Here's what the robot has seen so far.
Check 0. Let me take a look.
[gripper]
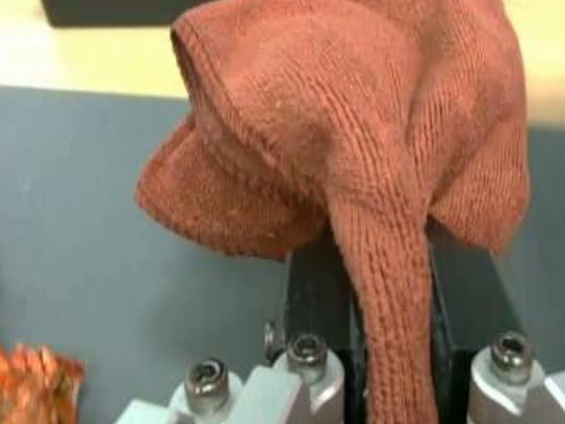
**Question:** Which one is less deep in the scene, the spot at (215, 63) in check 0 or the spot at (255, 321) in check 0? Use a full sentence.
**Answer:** From the camera's viewpoint, the closer of the spot at (215, 63) in check 0 and the spot at (255, 321) in check 0 is the spot at (215, 63) in check 0.

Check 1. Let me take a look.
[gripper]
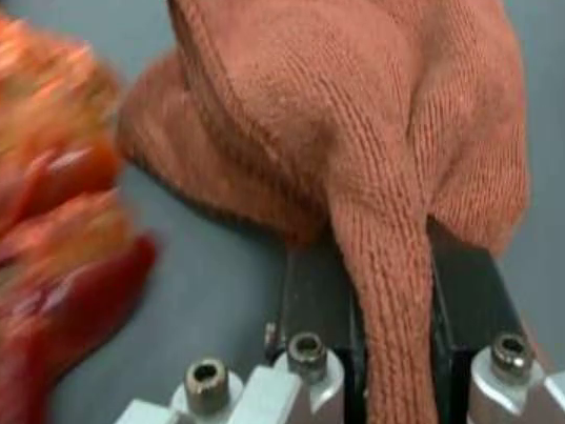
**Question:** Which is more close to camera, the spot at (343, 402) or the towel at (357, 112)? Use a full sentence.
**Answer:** Checking the spot at (343, 402) against the towel at (357, 112), the one with less depth is the spot at (343, 402).

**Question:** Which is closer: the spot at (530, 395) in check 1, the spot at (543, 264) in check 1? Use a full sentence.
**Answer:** The spot at (530, 395) in check 1 and the spot at (543, 264) in check 1 differ in depth, and the closer of them is the spot at (530, 395) in check 1.

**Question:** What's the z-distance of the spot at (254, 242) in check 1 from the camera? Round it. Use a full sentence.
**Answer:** The depth of the spot at (254, 242) in check 1 is 16 cm.

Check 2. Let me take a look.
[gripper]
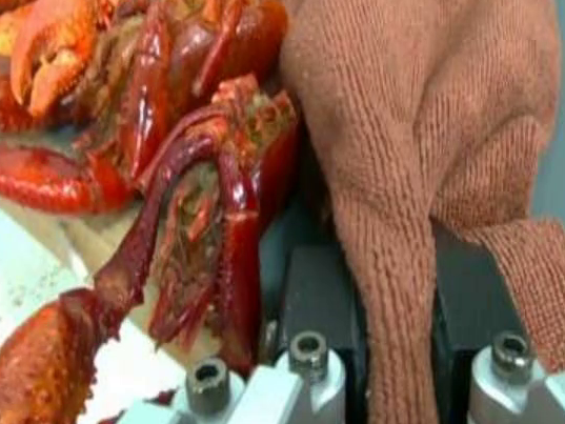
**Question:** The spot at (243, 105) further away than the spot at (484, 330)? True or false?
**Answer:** True

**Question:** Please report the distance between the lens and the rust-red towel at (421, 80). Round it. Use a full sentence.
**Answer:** Measured from the camera, the rust-red towel at (421, 80) is 13 cm away.

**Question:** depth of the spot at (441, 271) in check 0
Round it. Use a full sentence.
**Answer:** From where the picture was taken, the spot at (441, 271) in check 0 is about 10 cm away.

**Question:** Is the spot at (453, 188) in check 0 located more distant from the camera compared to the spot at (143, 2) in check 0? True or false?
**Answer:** False

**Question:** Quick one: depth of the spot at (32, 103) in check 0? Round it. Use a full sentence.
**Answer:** The spot at (32, 103) in check 0 lies at roughly 44 cm from the camera.

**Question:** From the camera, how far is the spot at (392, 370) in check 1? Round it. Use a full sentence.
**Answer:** The distance from the camera to the spot at (392, 370) in check 1 is 9 cm.

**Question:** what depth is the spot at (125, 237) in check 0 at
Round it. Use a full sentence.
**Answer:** The camera depth at the spot at (125, 237) in check 0 is 30 cm.

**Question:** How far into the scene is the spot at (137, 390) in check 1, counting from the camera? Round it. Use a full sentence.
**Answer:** The camera sees the spot at (137, 390) in check 1 at a depth of 13 cm.

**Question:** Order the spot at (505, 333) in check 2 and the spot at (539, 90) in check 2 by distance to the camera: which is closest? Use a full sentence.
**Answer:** The spot at (505, 333) in check 2 and the spot at (539, 90) in check 2 differ in depth, and the closer of them is the spot at (505, 333) in check 2.

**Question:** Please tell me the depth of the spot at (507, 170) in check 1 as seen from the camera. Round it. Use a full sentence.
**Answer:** The z-distance from the camera to the spot at (507, 170) in check 1 is 14 cm.

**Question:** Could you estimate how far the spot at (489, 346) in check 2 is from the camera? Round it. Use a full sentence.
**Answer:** The picture puts the spot at (489, 346) in check 2 at a depth of 9 cm.

